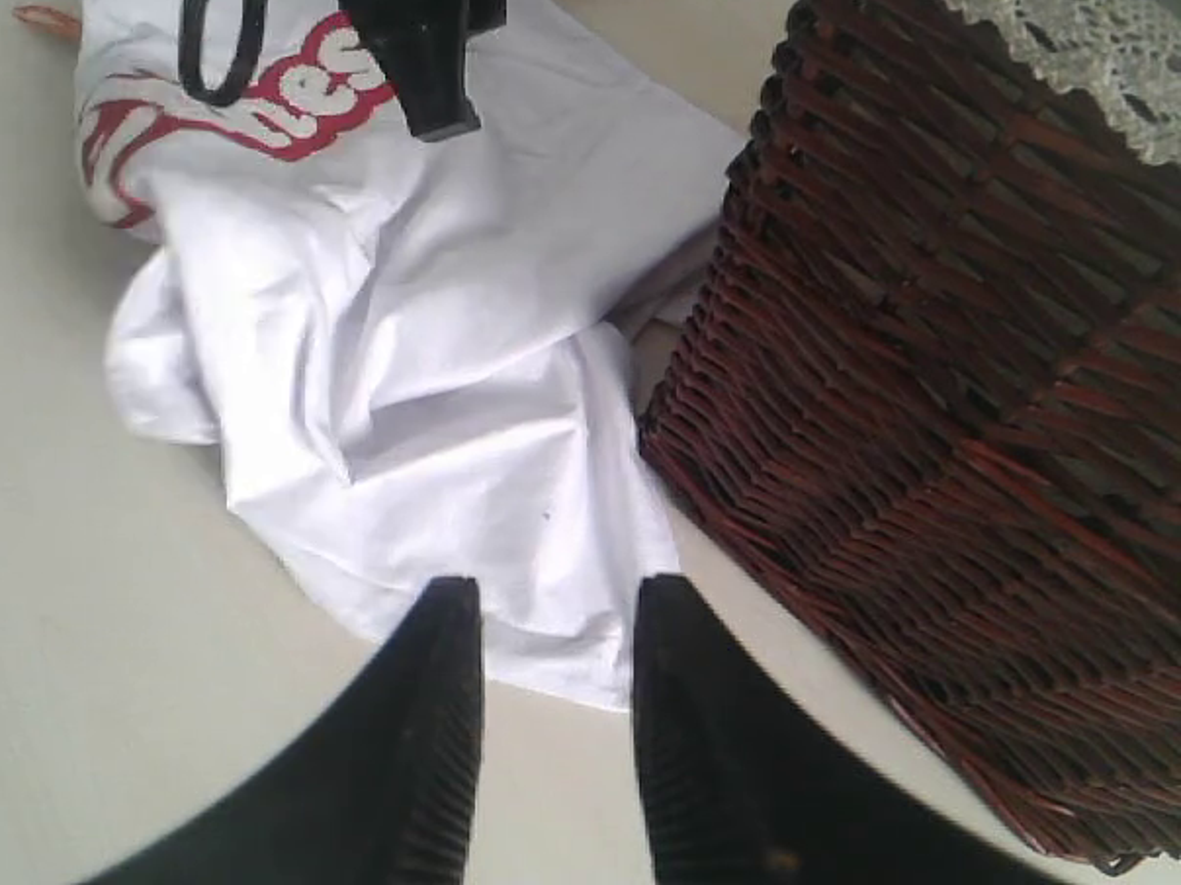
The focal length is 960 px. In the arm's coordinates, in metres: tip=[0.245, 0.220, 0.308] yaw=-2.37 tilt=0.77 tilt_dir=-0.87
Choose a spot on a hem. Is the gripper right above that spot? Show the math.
Hem: pixel (519, 622)
Where the gripper would land: (481, 754)
Gap right in the picture ≈ 0.015 m
Gap up in the picture ≈ 0.057 m
Picture right, in the arm's axes = (cos(yaw), sin(yaw)) = (cos(-2.37), sin(-2.37)) = (-0.717, -0.697)
Picture up, in the arm's axes = (-sin(yaw), cos(yaw)) = (0.697, -0.717)
Move = gap right · picture right + gap up · picture up = 0.015 · (-0.717, -0.697) + 0.057 · (0.697, -0.717) = (0.029, -0.051) m
New position = tip + move = (0.245, 0.220) + (0.029, -0.051) = (0.274, 0.169) m
Length of the move = √(0.029² + (-0.051)²) = 0.059 m
Lined up (within 0.02 m)? 0.059 ≥ 0.02, so no
